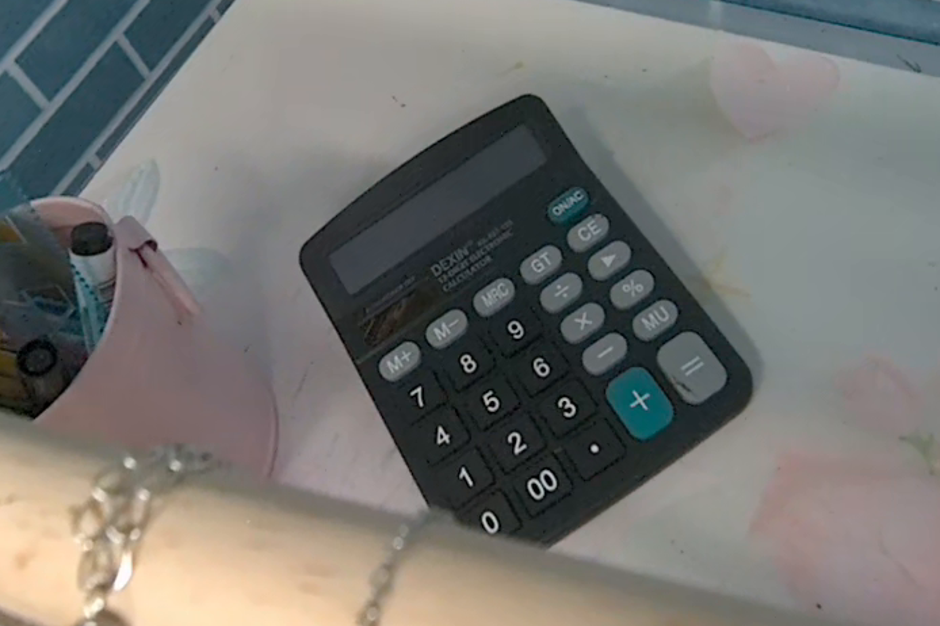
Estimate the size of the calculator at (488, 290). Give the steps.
Real span ≈ 14.7 cm
Edge pixels: (402, 165), (627, 492)
Apparent span = √((627 - 402)² + (492 - 165)²) = 397 px
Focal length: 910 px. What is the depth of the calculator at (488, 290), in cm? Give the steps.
Depth = focal length · real span / apparent span = 910 · 14.7 / 397 = 33.7 cm
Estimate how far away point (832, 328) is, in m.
0.33
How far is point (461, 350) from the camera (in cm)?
34.6
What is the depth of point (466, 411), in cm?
33.8
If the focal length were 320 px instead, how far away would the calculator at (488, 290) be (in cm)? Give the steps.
Depth = focal length · real span / apparent span = 320 · 14.7 / 397 = 11.8 cm
